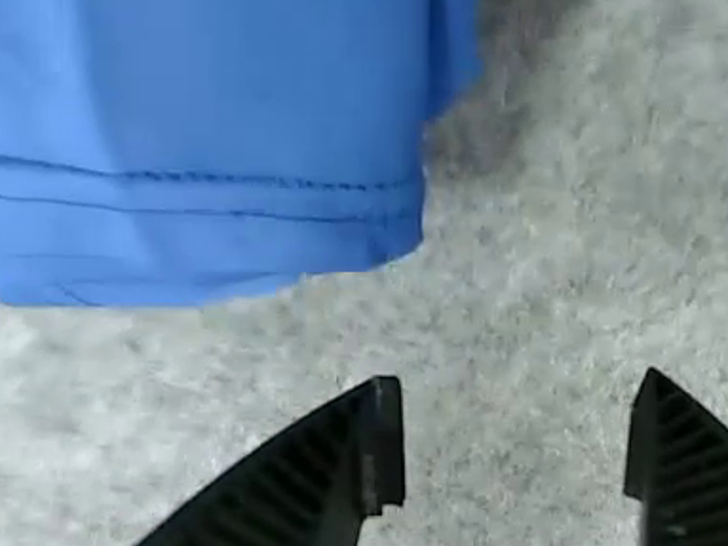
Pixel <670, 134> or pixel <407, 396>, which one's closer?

Pixel <670, 134>.

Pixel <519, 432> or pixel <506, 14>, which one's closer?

Pixel <506, 14>.

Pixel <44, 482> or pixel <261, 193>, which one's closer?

Pixel <261, 193>.

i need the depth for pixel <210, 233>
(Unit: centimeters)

Around 12.6cm.

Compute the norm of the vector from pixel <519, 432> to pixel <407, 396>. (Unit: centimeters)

Around 2.6cm.

